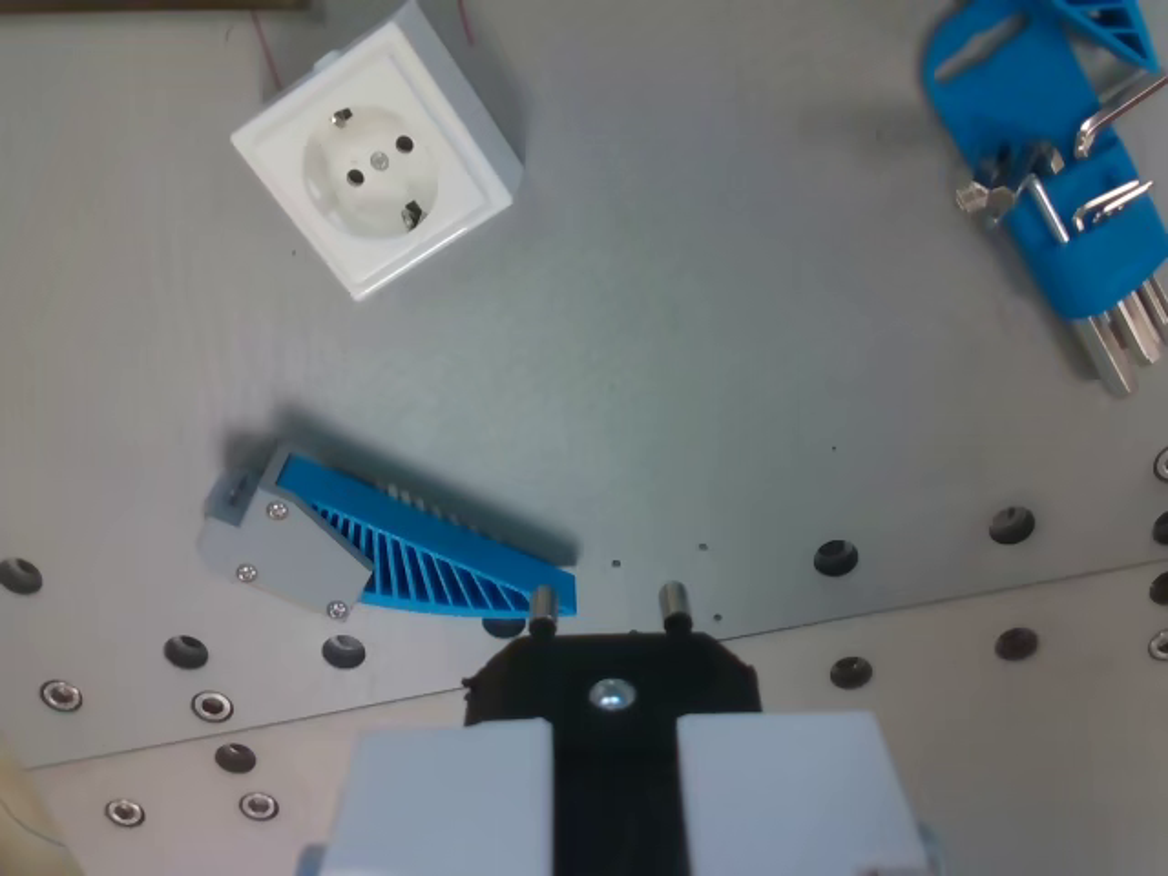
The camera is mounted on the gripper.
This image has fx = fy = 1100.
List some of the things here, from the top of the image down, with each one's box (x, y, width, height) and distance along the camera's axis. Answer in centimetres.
1. white power socket: [232, 0, 290, 299], 34.2 cm
2. blue gray clamp tool: [923, 0, 245, 396], 36.4 cm
3. blue gray clamp tool: [197, 447, 380, 173], 39.8 cm

